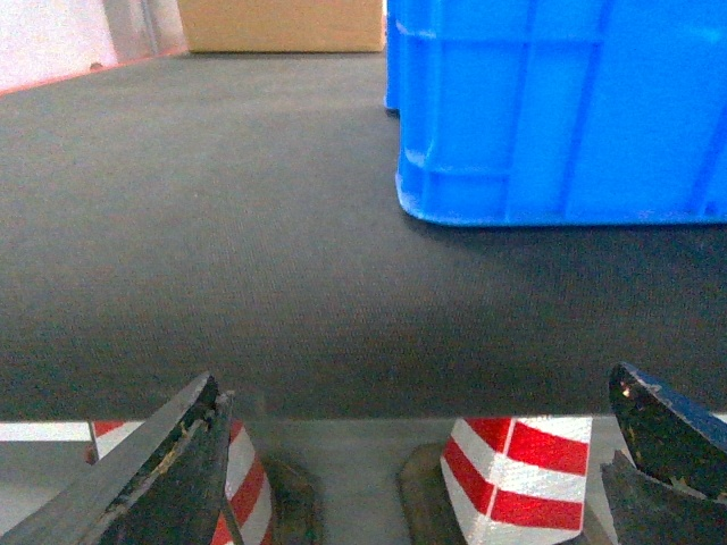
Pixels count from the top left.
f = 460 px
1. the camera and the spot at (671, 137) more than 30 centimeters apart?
No.
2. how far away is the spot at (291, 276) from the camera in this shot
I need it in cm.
Around 22.4 centimeters.
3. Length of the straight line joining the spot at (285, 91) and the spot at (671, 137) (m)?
Around 0.516 meters.
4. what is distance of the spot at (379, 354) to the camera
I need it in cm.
Around 19.9 centimeters.
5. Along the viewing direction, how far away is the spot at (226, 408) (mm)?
Around 100 millimeters.
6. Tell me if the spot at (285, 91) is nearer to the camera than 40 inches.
Yes.
